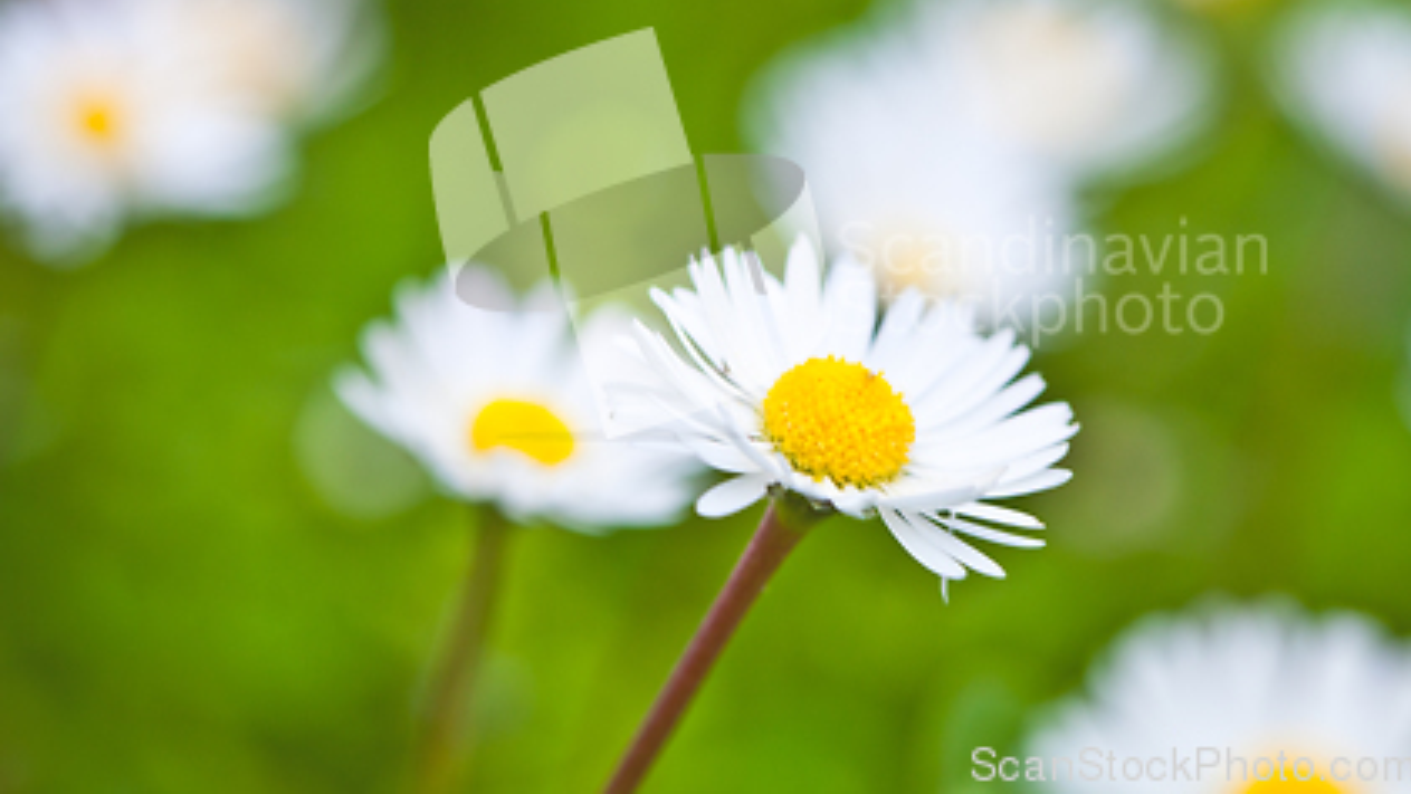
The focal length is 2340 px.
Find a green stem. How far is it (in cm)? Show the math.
Location: (460, 658)
Edge pixels: (427, 792), (497, 510)
Apparent size = √((497 - 427)² + (792 - 510)²) = 291 px
Actual size ≈ 2.0 cm
Depth = focal length × actual size / apparent size = 2340 × 2.0 / 291 = 16.1 cm
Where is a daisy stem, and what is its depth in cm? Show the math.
Location: (715, 634)
Edge pixels: (615, 792), (795, 500)
Apparent size = √((795 - 615)² + (792 - 500)²) = 343 px
Actual size ≈ 1.8 cm
Depth = focal length × actual size / apparent size = 2340 × 1.8 / 343 = 12.3 cm
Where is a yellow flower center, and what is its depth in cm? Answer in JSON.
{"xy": [839, 423], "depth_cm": 12.4}
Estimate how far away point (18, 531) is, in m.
0.210
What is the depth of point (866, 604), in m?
0.231
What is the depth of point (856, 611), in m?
0.231
